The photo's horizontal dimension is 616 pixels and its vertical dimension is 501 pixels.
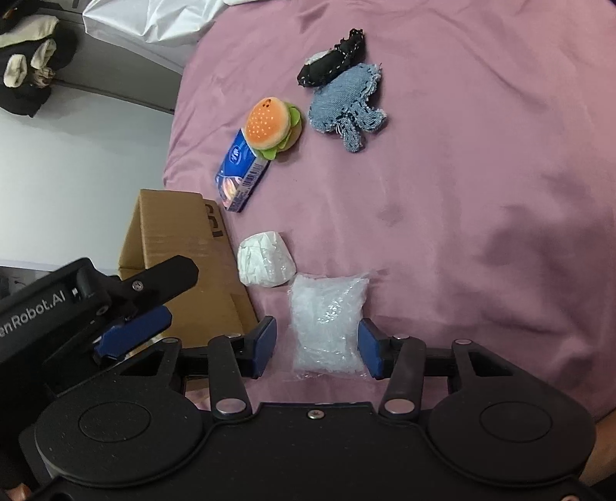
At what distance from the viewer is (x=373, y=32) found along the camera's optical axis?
0.571 feet

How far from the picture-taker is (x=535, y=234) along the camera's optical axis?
106mm

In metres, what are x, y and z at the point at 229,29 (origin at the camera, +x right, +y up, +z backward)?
(-0.148, 0.383, -0.364)

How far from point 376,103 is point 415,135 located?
39mm

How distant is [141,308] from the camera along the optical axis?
10.2 cm

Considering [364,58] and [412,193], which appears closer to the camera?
[412,193]

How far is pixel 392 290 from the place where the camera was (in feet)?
0.52

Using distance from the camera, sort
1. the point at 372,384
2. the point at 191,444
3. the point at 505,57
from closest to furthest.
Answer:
the point at 191,444, the point at 505,57, the point at 372,384

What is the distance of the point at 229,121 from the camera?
0.31m

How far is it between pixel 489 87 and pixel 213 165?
0.30 meters

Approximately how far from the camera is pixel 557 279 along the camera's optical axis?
0.10 m

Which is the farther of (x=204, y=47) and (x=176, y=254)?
(x=204, y=47)

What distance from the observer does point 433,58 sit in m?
0.14

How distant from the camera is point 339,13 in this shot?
0.658ft

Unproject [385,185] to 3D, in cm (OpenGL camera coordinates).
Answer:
(4.2, 4.2, -16.7)

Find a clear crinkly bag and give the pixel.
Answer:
[327, 320]

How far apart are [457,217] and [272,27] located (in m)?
0.33

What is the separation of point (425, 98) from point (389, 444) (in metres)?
0.17
